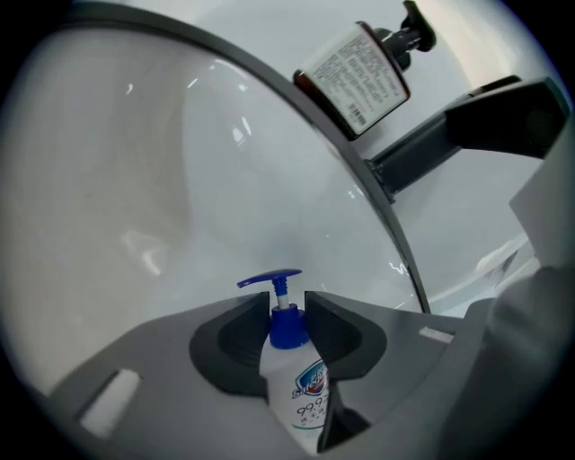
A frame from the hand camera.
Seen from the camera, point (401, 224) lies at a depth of 21.0 cm.
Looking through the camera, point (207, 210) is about 9.7 cm away.
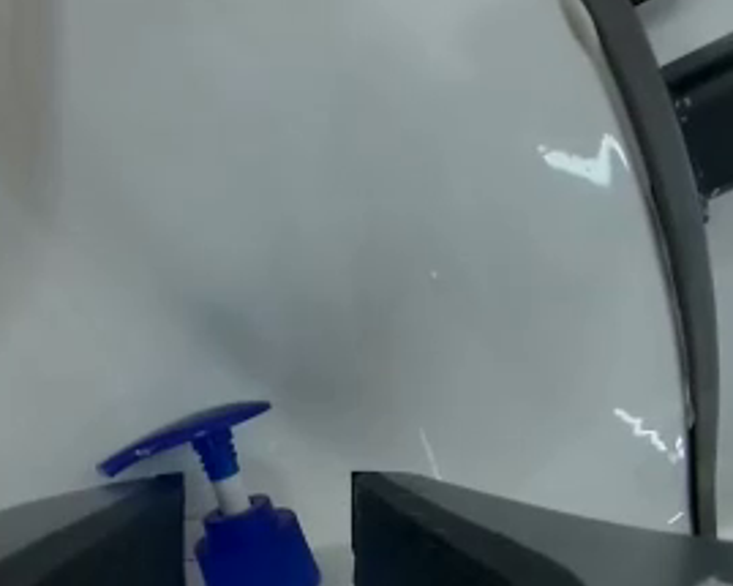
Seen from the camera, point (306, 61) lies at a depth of 7.6 cm.
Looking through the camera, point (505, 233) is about 10.8 cm away.
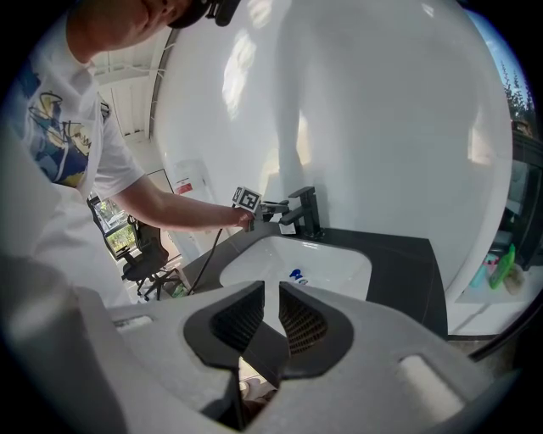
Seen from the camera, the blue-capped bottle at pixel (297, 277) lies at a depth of 45.6 cm.
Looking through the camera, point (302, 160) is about 43.1 cm away.
